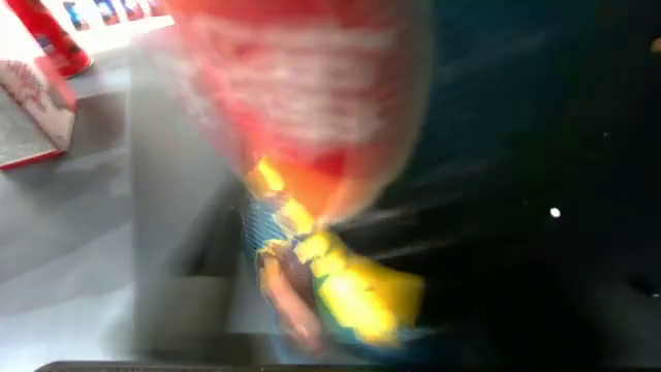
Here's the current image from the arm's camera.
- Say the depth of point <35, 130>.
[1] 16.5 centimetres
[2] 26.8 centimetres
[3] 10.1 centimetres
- 2
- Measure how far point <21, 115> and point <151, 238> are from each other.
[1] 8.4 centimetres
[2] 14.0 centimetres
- 2
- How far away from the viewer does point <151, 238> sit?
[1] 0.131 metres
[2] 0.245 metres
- 2
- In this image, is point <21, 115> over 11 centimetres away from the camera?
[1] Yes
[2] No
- 1
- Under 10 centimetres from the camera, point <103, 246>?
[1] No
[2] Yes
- 1
